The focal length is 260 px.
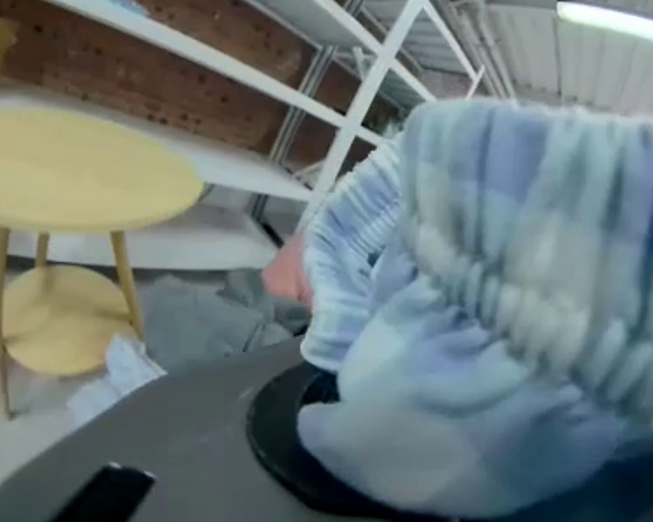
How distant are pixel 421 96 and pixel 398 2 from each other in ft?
2.041

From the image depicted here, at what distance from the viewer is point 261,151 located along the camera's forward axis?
5.534 ft

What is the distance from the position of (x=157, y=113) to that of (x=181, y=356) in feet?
4.875

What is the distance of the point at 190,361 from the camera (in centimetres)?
30.2

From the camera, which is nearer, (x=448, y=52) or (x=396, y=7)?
(x=396, y=7)

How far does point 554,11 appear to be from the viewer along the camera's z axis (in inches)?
34.49

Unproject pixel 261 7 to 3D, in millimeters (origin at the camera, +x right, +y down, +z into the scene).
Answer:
(-452, -1323, 1039)

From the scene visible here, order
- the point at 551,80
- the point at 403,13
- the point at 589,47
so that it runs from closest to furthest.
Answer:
the point at 403,13, the point at 589,47, the point at 551,80

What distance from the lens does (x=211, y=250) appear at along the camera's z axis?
133.6cm

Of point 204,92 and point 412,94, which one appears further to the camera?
point 412,94

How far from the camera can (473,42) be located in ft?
5.604

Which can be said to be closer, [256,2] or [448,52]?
[256,2]

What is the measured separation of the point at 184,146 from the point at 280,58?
0.829 metres

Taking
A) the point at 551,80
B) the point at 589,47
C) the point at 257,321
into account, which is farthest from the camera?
the point at 551,80

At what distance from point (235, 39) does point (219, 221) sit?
1060mm

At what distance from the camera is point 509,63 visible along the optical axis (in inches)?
85.63

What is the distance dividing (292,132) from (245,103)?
35.6cm

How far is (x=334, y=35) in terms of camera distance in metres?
1.048

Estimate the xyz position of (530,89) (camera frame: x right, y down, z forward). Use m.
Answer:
(2.849, -2.366, 2.445)

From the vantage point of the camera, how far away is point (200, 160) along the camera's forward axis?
1.071 meters

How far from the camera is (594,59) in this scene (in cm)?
117.0

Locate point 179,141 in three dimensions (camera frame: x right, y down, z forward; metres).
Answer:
(-0.739, -0.533, 1.164)

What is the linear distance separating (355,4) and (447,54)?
0.757 metres
